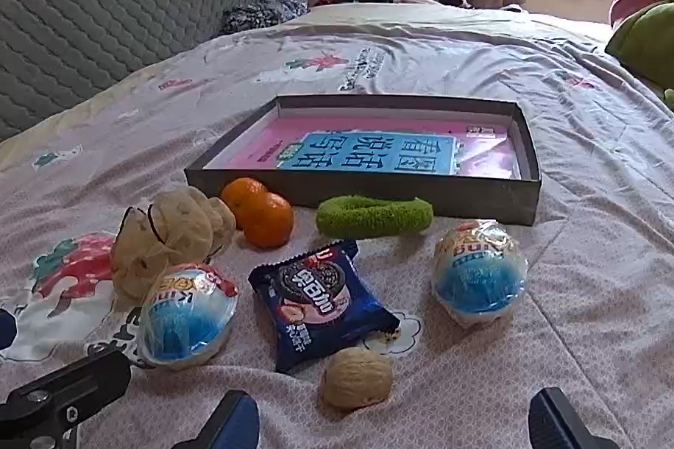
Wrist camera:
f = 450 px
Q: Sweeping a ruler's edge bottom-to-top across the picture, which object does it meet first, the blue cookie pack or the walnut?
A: the walnut
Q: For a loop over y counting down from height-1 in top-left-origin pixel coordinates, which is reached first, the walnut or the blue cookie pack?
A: the walnut
